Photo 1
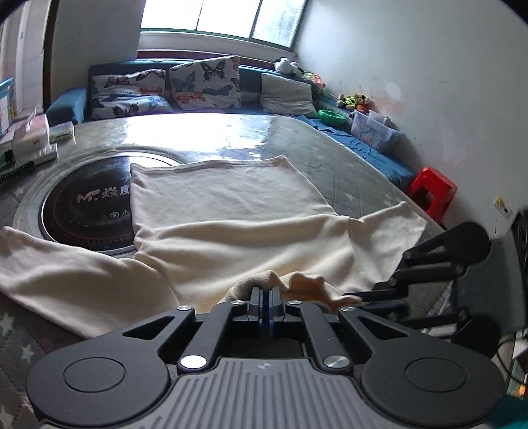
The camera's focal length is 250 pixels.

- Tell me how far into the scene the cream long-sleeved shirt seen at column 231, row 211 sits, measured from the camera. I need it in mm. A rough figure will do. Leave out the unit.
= 312
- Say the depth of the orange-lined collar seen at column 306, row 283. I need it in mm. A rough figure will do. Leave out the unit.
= 193
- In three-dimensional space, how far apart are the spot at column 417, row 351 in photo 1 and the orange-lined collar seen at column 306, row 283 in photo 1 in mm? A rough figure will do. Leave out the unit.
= 134
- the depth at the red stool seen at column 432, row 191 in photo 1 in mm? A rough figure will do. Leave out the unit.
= 1465
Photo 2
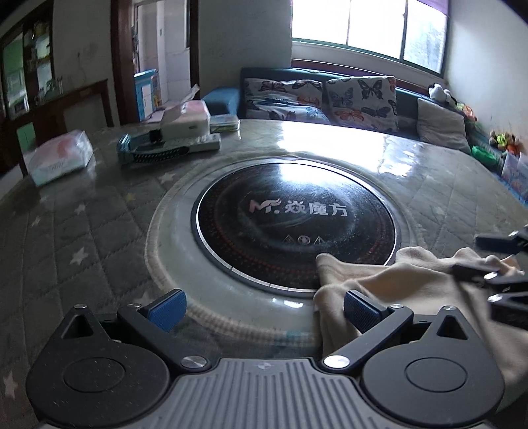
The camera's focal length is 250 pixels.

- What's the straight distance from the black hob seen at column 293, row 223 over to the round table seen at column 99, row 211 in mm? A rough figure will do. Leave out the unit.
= 241
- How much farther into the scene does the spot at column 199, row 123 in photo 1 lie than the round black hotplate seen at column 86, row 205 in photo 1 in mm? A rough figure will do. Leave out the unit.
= 283
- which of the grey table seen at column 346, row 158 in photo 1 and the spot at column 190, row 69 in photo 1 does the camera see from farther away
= spot at column 190, row 69 in photo 1
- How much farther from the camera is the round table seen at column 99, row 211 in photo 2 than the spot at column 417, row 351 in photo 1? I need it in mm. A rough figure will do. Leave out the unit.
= 197
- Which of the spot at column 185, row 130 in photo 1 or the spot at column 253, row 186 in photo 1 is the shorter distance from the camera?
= spot at column 253, row 186 in photo 1
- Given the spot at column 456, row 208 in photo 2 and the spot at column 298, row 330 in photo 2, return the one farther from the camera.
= spot at column 456, row 208 in photo 2
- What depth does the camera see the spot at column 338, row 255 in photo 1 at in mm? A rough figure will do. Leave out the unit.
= 288
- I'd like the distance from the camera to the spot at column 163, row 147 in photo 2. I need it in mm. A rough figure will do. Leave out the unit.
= 361
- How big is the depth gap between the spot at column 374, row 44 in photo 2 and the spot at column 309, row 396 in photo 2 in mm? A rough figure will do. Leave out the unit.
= 1913
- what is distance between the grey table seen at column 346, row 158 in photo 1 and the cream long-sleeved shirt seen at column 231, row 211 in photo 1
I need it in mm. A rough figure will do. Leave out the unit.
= 422
